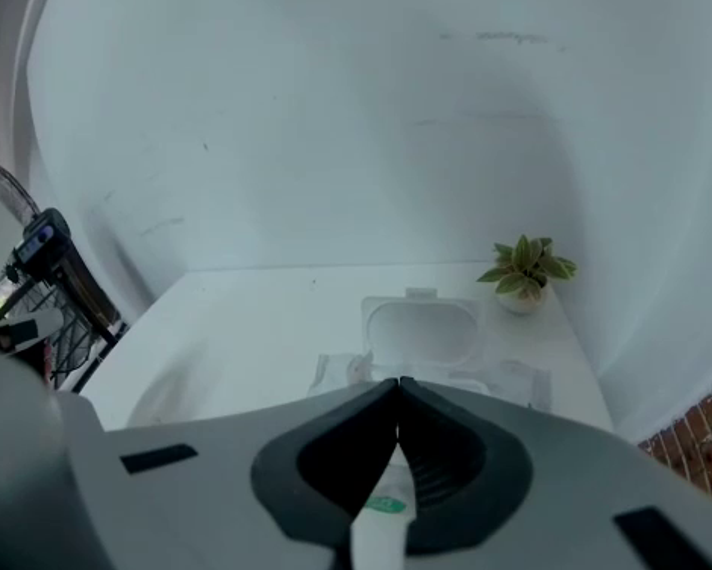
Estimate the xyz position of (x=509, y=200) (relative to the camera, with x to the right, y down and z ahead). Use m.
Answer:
(0.196, -0.109, 0.240)

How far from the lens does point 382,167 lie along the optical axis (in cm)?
27.3

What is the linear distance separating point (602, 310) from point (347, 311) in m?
0.44

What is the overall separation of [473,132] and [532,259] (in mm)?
163

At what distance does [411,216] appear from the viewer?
0.30m

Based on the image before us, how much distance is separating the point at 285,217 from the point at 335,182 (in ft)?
0.37

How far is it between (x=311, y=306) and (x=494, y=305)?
25.2cm

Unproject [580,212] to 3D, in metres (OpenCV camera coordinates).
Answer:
(0.301, -0.095, 0.208)

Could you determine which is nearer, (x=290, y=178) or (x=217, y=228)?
(x=290, y=178)

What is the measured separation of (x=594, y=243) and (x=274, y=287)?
52.4 cm

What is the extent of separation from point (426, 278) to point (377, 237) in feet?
0.32

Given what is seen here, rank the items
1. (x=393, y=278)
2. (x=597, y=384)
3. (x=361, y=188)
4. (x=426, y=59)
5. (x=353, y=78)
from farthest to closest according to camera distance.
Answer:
(x=393, y=278)
(x=361, y=188)
(x=353, y=78)
(x=426, y=59)
(x=597, y=384)

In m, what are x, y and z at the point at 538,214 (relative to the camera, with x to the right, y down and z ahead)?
(0.241, -0.093, 0.235)

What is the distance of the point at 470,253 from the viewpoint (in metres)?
0.31

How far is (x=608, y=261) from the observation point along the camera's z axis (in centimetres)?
22.5

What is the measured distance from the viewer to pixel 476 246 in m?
0.30

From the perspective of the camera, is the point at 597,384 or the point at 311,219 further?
the point at 311,219

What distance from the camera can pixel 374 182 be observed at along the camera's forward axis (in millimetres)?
290

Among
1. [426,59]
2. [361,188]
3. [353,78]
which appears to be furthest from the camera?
[361,188]

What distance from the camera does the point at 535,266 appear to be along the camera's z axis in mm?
190

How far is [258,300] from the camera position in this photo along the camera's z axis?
15.21 inches

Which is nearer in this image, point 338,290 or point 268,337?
point 268,337

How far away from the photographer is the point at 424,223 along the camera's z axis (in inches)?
11.91
